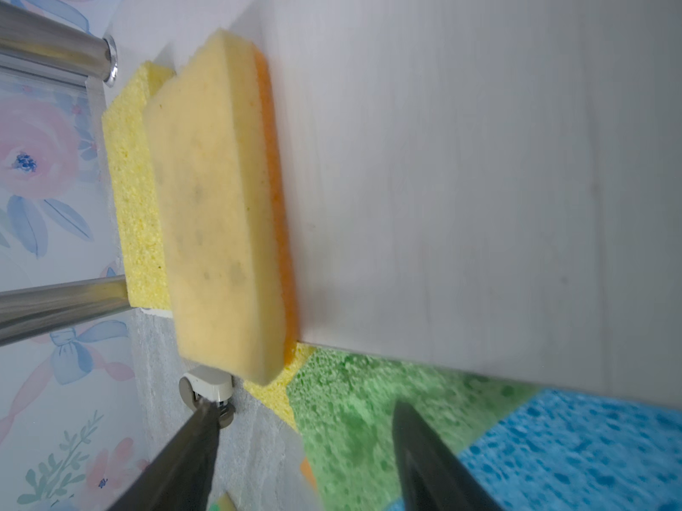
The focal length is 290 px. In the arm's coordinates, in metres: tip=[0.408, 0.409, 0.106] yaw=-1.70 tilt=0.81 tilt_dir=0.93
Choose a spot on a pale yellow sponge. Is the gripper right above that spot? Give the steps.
Pale yellow sponge: at (123, 124)
Where the gripper would land: (372, 366)
Offset right in the image ≈ -0.136 m
Offset up in the image ≈ 0.114 m
Image right, in the arm's axes = (cos(yaw), sin(yaw)) = (cos(-1.70), sin(-1.70)) = (-0.129, -0.992)
Image up, in the arm's axes = (-sin(yaw), cos(yaw)) = (0.992, -0.129)
Move = offset right * image right + offset up * image up = -0.136 * (-0.129, -0.992) + 0.114 * (0.992, -0.129) = (0.131, 0.120) m
Goal = tip + move = (0.408, 0.409) + (0.131, 0.120) = (0.539, 0.529) m
Distance to move = sqrt(0.131^2 + 0.120^2) = 0.178 m
Lined up (within 0.02 m)? 0.178 >= 0.02, so no
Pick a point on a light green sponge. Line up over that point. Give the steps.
Light green sponge: at (345, 391)
Where the gripper would land: (372, 366)
Offset right in the image ≈ -0.013 m
Offset up in the image ≈ -0.015 m
Image right, in the arm's axes = (cos(yaw), sin(yaw)) = (cos(-1.70), sin(-1.70)) = (-0.129, -0.992)
Image up, in the arm's axes = (-sin(yaw), cos(yaw)) = (0.992, -0.129)
Move = offset right * image right + offset up * image up = -0.013 * (-0.129, -0.992) + (-0.015) * (0.992, -0.129) = (-0.013, 0.015) m
Goal = tip + move = (0.408, 0.409) + (-0.013, 0.015) = (0.395, 0.424) m
Distance to move = sqrt((-0.013)^2 + 0.015^2) = 0.01985 m
Lined up before moving (within 0.02 m)? 0.01985 < 0.02, so yes
